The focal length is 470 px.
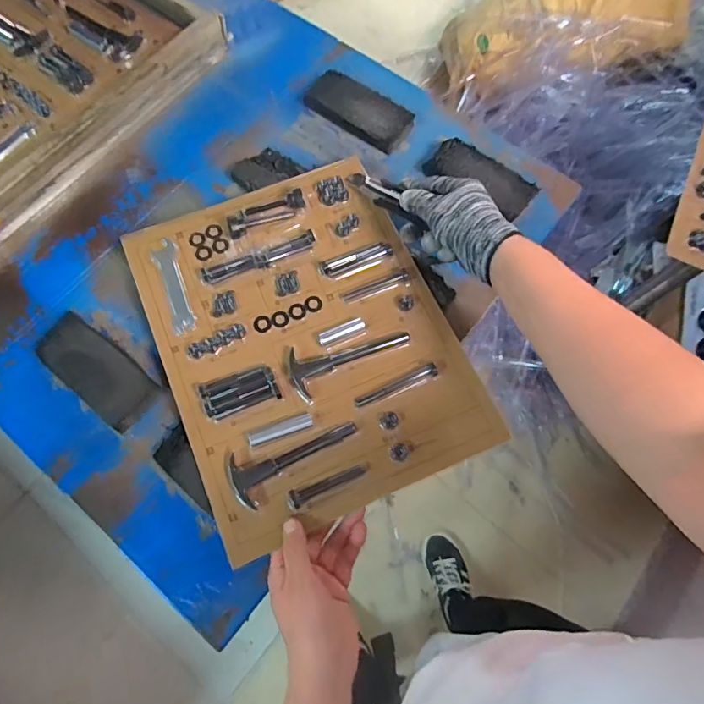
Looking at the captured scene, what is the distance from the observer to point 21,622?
4.378 feet

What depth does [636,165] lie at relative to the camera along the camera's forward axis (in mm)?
1624

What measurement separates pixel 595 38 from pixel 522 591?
183.1cm

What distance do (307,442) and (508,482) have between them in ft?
3.865

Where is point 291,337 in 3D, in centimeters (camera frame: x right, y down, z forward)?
(-7.0, -1.7, 53.4)

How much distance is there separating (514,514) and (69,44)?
154.4 cm

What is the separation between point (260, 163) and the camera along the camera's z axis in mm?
611

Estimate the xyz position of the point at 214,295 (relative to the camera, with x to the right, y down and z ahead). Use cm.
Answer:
(-16.1, -6.6, 54.0)

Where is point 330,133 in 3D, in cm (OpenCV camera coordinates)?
(-3.2, -30.8, 66.1)

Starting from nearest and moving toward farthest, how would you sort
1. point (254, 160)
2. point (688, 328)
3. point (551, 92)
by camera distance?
point (254, 160), point (688, 328), point (551, 92)

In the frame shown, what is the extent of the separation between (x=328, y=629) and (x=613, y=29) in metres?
2.058

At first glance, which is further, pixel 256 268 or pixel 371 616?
pixel 371 616

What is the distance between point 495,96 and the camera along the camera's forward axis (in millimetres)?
1746

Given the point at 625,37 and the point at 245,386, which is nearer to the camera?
the point at 245,386

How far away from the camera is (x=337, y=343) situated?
52.3 cm

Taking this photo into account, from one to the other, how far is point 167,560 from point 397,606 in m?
1.045

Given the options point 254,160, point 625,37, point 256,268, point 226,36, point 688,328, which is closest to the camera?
point 256,268

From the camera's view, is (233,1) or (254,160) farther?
(233,1)

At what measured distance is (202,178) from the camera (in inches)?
24.73

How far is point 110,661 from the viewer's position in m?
1.305

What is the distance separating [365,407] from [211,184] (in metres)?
0.368

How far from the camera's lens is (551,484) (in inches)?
59.42

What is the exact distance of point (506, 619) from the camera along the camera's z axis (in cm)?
129.6
